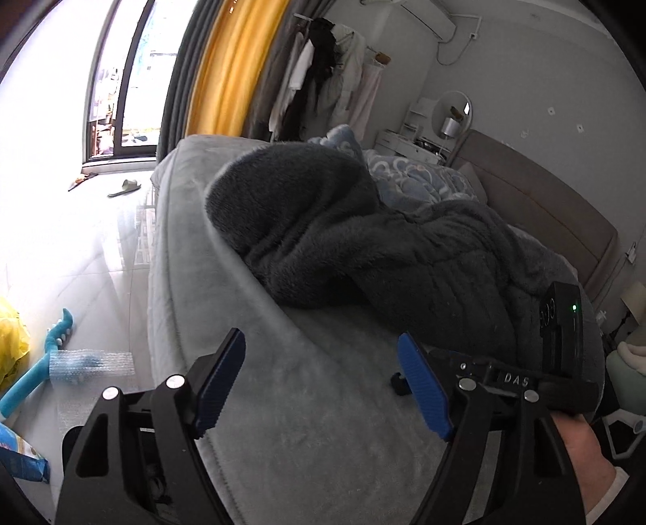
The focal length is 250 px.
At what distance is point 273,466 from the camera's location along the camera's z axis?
14.5 centimetres

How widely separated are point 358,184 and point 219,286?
0.231 meters

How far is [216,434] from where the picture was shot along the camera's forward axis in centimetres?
15.7

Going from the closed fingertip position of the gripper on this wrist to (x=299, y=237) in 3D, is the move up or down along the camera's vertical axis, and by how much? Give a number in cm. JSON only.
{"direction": "up", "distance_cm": 6.9}

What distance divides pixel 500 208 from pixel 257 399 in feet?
6.381

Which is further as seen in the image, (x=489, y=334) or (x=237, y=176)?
(x=489, y=334)

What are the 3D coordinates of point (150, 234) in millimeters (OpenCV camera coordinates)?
(-800, -153, 963)

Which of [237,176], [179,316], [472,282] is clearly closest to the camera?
[179,316]

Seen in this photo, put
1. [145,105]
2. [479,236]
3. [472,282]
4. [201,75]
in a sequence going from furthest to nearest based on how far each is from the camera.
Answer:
[145,105] > [201,75] > [479,236] > [472,282]

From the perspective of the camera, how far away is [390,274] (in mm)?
270

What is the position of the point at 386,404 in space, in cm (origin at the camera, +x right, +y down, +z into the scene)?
(6.9, 14.4, 22.6)

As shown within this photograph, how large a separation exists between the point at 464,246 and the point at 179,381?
1.459 ft

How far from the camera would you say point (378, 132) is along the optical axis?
2.204 meters

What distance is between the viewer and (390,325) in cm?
34.0

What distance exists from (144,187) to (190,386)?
1.719 m

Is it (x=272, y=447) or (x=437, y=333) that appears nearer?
(x=272, y=447)

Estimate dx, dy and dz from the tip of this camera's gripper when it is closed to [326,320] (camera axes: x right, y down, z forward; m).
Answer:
(0.007, 0.032, 0.179)

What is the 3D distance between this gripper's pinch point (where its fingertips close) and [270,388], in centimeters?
11.6

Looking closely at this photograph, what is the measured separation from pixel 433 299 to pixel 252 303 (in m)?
0.233

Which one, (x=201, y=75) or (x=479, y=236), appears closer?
(x=479, y=236)

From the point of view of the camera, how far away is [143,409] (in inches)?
2.32

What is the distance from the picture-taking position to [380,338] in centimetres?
31.3

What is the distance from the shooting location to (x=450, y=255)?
0.375 meters

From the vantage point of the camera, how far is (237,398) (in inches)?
7.40

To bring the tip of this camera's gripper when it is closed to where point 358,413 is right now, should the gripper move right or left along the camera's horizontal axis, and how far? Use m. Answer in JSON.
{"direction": "right", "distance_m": 0.036}

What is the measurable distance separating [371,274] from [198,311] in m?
0.197

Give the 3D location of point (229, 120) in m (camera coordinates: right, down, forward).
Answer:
(-0.664, -1.060, 1.483)
